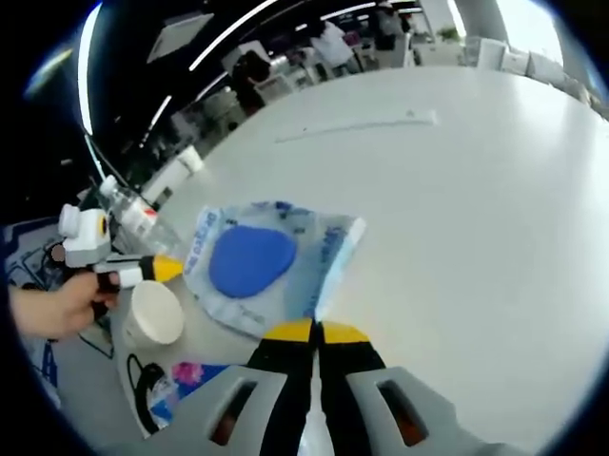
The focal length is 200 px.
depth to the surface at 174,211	43 centimetres
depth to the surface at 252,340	13 centimetres
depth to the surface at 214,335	15 centimetres
